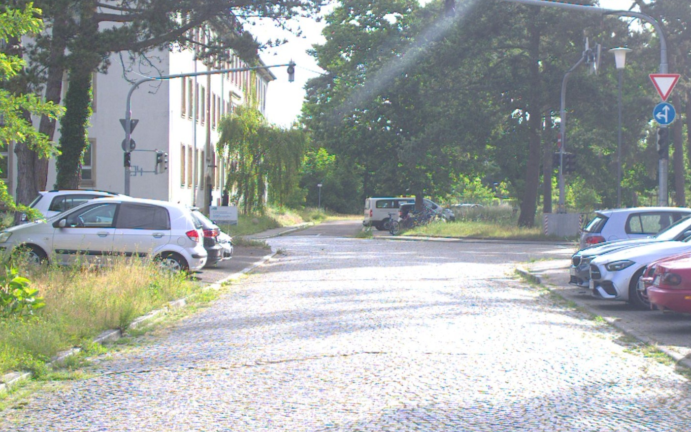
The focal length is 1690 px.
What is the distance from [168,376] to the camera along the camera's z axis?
14.7 m

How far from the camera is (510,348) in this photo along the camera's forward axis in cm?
1794

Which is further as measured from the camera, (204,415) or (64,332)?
(64,332)

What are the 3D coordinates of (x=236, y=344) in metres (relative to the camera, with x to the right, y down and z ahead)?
(-1.17, 1.38, 18.17)

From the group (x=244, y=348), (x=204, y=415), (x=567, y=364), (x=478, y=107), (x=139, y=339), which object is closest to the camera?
(x=204, y=415)

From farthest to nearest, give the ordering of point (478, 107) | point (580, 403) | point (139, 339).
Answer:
point (478, 107)
point (139, 339)
point (580, 403)

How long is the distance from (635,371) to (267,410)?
4882 millimetres

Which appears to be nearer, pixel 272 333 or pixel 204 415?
pixel 204 415

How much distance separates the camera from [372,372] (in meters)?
14.8

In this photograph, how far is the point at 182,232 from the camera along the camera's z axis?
97.2ft

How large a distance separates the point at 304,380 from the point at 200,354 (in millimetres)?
2959

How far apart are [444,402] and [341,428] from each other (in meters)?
1.62

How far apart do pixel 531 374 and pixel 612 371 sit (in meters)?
0.96

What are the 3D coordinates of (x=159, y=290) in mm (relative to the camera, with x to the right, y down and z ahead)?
(-2547, 1015, 23178)

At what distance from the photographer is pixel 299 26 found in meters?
49.2

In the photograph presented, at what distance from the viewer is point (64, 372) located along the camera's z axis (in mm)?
14946

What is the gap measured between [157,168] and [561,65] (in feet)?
63.4

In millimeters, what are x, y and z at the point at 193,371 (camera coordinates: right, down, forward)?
(-1374, 1395, 15284)

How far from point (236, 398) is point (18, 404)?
5.53 ft

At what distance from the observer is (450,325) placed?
20.5 metres

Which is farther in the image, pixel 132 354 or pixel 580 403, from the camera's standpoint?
pixel 132 354

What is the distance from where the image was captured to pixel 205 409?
40.9 ft

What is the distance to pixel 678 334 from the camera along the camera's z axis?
20.8 metres
